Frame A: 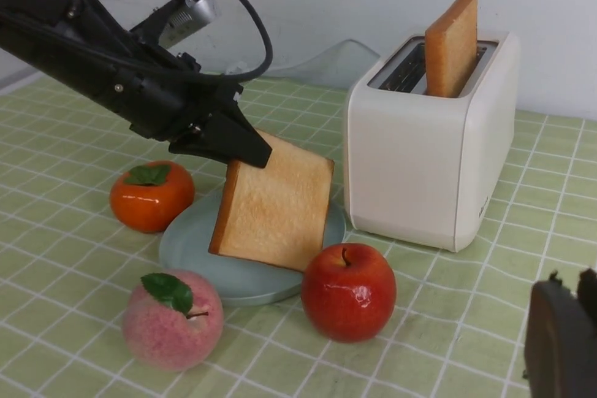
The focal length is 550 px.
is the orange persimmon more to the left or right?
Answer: Left
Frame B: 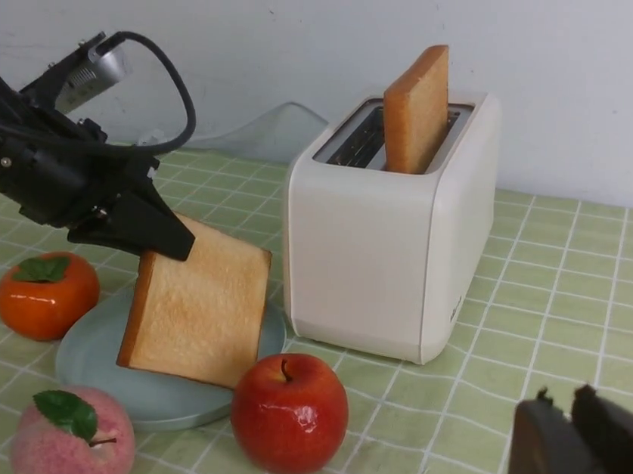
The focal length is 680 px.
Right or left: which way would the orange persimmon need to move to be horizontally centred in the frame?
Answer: Right
